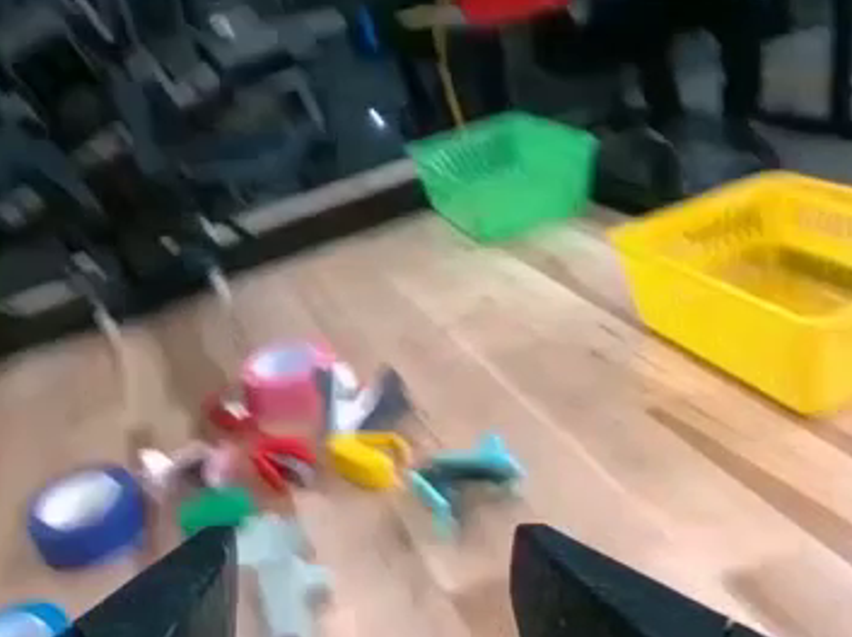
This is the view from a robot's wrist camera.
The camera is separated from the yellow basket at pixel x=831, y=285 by forty-two centimetres.
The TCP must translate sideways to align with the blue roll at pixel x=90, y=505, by thirteen centimetres left.
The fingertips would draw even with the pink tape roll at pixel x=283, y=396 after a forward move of thirty-six centimetres.
